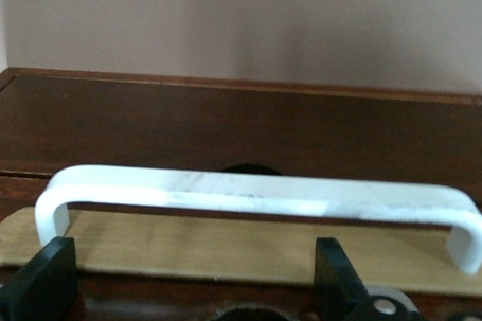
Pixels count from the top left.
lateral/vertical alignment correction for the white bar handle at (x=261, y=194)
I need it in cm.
right: 2.5, up: 3.2

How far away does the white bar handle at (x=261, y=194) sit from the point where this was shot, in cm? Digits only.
14.4

